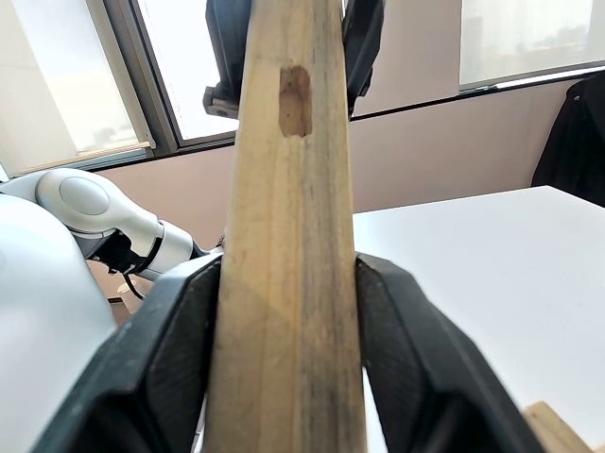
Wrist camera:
Q1. Quick sanity check: the point at (324, 98) more than 190 mm out from the camera? Yes or no?
A1. no

Q2. Does the camera see the small mortise at (295, 99) from a shorter distance than the point at (243, 319)? Yes or no?
A2. no

Q3. What's the camera's distance to the point at (269, 269) (millimeters)? No need to be exact. Reply in plain English.
A3. In this image, the depth of the point at (269, 269) is roughly 86 mm.

Q4. Quick one: depth of the point at (327, 214) (millimeters)? No need to be exact. Reply in plain English.
A4. Along the camera's viewing axis, the point at (327, 214) is 94 mm out.

Q5. How far is the small mortise at (295, 99) located from the point at (316, 420) (millimeters)? No need to be exact. Reply in plain English.
A5. A straight line from the small mortise at (295, 99) to the point at (316, 420) would be 108 mm long.

Q6. please estimate depth for the point at (316, 420)
Answer in millimeters. No need to be exact. Reply in plain English.
A6. The point at (316, 420) has a depth from the camera of 73 mm.

